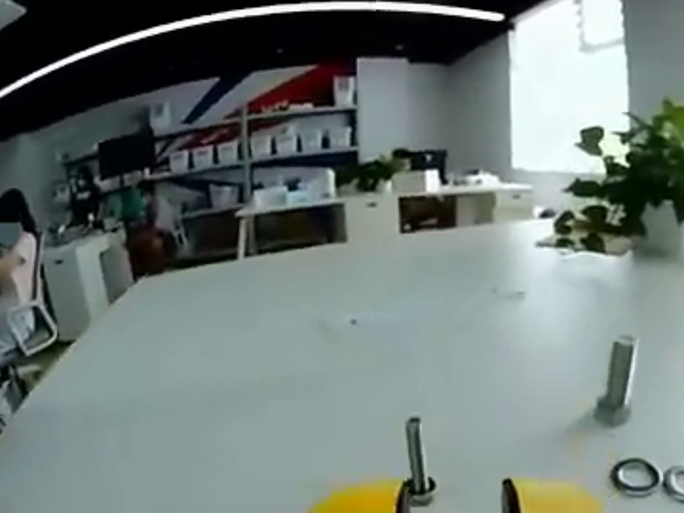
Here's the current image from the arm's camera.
point 582,337 camera distance: 0.38 m.
closer to viewer point 168,175 vs point 599,69: Point 599,69.
depth reading for point 667,208: 0.61 m.
estimated 3D distance, point 667,208 to point 582,337: 0.49 m.
point 481,71 camera depth: 4.31 m.
point 295,132 camera distance: 4.54 m.
point 481,71–point 496,111 distance: 0.66 m.
straight-line distance point 599,69 to point 168,175: 4.46 m.
